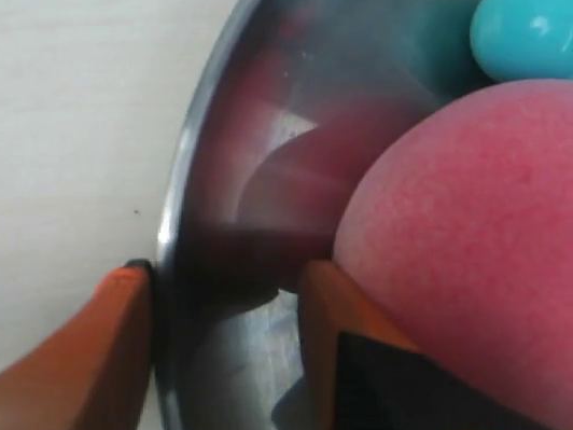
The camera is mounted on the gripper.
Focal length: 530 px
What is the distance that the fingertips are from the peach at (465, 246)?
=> 2.0 in
